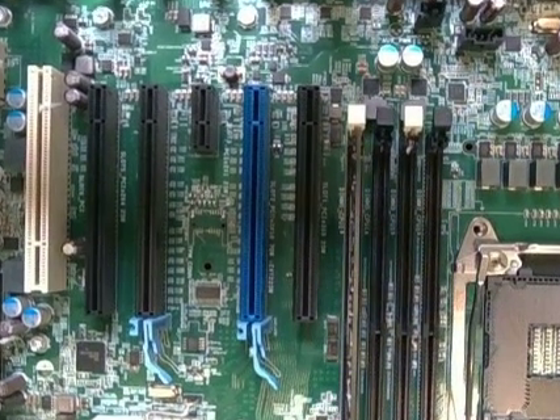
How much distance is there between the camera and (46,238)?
200 millimetres

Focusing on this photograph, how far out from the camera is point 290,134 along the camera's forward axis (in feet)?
0.69

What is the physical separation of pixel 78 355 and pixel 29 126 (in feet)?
0.30

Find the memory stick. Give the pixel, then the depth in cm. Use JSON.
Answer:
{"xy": [354, 298], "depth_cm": 19.9}

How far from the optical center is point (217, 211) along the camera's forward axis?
0.21 meters

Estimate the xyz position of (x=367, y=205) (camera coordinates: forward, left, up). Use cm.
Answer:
(20.2, -3.5, 0.2)

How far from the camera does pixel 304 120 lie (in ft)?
0.66

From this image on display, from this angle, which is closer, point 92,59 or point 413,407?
point 413,407

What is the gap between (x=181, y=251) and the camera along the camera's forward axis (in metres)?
0.21

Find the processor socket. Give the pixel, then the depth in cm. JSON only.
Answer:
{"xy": [547, 344], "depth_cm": 19.1}

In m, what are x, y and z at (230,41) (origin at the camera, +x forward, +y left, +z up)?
(0.214, 0.019, 0.067)

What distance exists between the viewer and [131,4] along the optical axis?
8.64 inches

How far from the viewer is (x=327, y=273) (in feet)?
0.67

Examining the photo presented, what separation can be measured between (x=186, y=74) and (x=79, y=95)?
0.137 ft

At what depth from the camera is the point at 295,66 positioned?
0.21 meters

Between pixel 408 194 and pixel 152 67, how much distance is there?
115 mm

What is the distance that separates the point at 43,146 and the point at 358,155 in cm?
11.8

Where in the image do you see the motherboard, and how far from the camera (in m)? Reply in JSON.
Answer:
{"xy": [198, 273], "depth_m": 0.209}

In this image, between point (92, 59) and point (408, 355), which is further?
point (92, 59)
